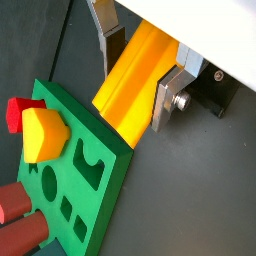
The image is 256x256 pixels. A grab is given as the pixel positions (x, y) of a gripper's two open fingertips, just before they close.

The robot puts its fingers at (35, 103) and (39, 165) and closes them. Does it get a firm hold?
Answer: No

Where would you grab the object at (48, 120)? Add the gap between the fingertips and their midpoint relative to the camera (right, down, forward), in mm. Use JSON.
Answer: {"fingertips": [[49, 100], [52, 167]], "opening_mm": 84, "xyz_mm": [-123, 7, 259]}

